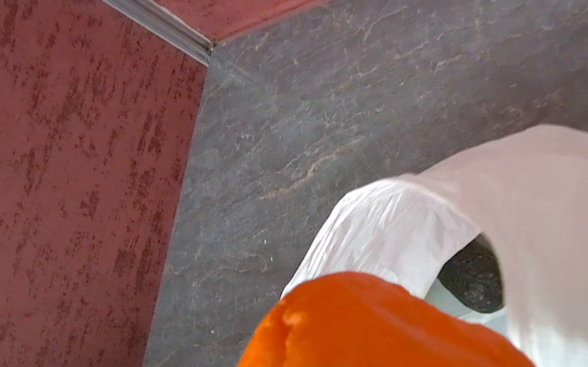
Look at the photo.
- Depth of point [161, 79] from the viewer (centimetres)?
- 83.9 centimetres.
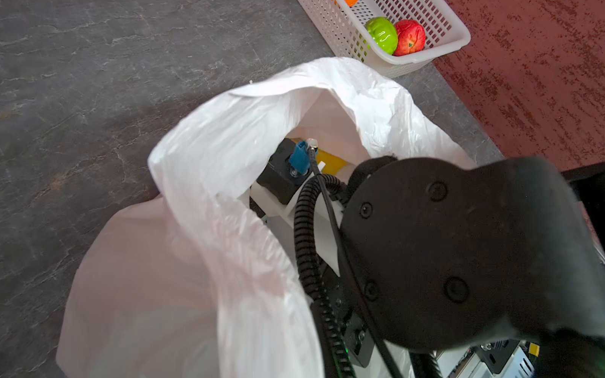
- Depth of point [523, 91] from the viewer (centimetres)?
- 53.1 centimetres.
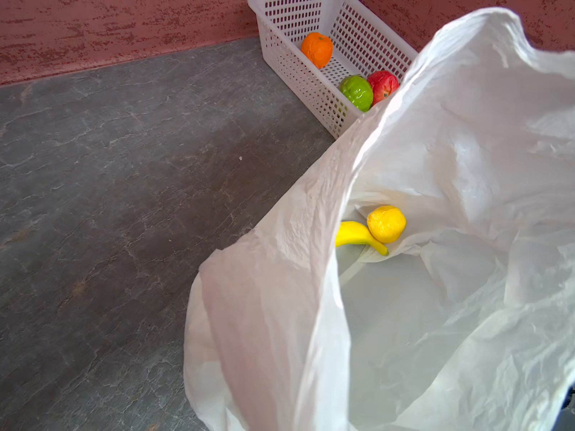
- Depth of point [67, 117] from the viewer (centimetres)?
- 39.0 centimetres.
